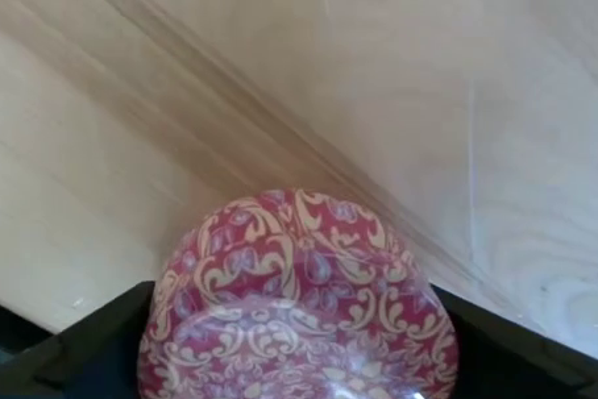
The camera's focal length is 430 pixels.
What is the distance that the fingertips are from the red patterned round jar at <299, 329>? Tell me briefly.
0.030m.
